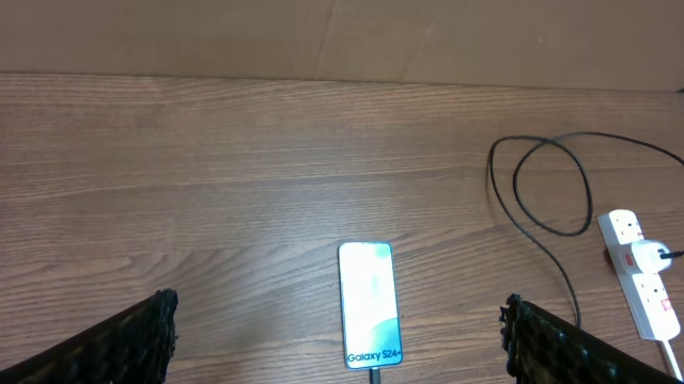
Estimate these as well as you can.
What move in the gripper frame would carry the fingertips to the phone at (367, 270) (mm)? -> Shift 33 millimetres right, 230 millimetres down and 305 millimetres forward.
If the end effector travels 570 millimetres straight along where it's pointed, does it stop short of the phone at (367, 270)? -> No.
